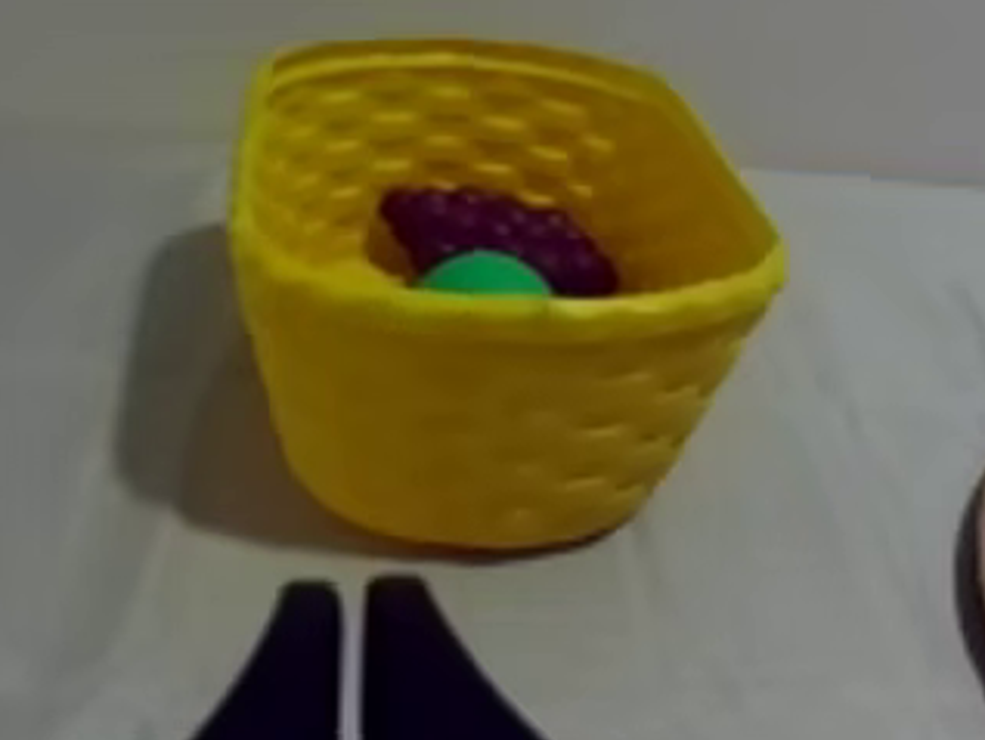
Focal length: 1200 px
- I'd like to know the width of the yellow basket located at (503, 422). Give it in m.
- Around 0.170 metres, I'd say.
- The yellow basket located at (503, 422) — depth, in m?
- Roughly 0.370 metres from the viewpoint.
